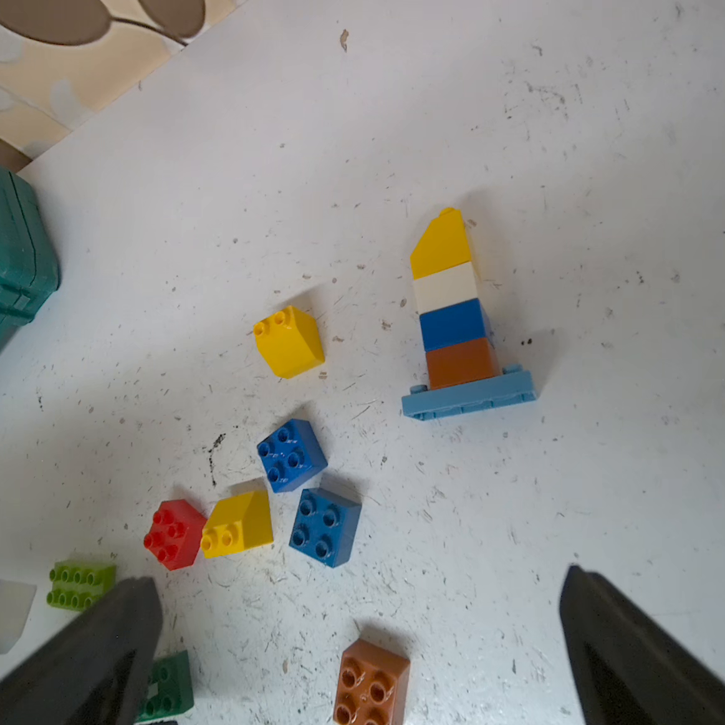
closer to fingertips, the blue brick @ (290,453) vs the lego @ (287,333) ... the blue brick
fingertips to the yellow brick @ (237,531) along approach axis ... 12.1 cm
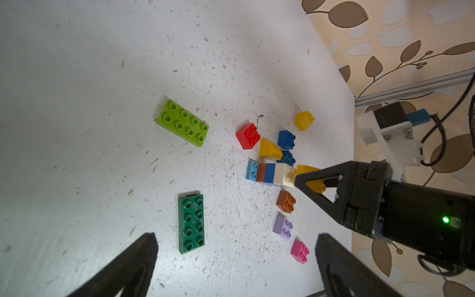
fingertips to the lime green oblong brick @ (177,120) along approach axis ... 13.8 cm
